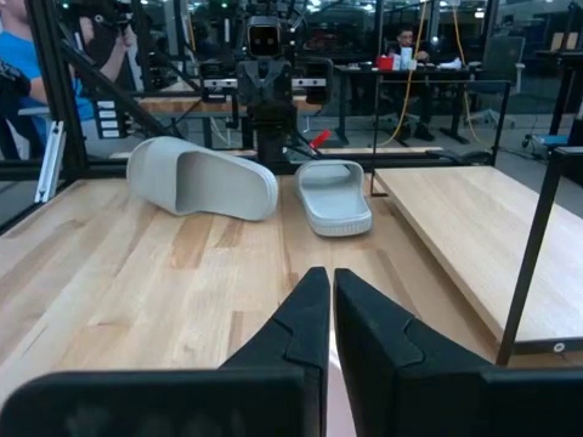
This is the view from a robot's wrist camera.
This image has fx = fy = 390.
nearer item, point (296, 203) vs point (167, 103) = point (296, 203)
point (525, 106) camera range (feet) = 15.1
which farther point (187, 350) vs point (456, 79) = point (456, 79)
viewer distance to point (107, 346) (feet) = 1.1
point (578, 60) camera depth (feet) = 11.1
